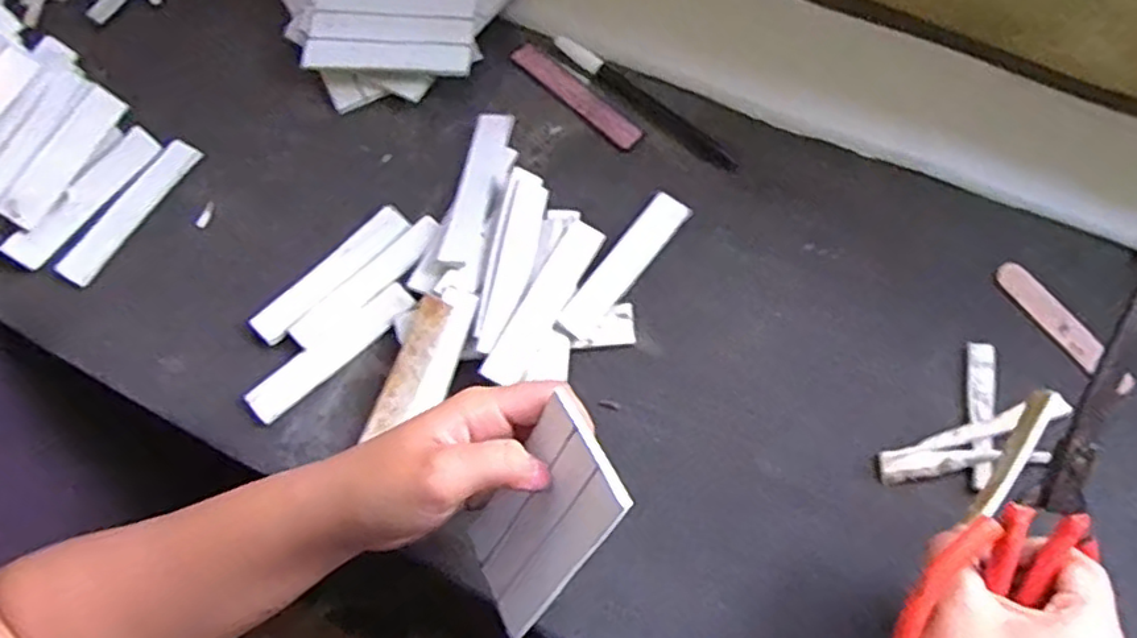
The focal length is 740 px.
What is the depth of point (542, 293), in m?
0.425
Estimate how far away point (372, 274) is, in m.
0.443
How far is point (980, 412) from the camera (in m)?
0.405
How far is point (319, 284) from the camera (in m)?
0.445
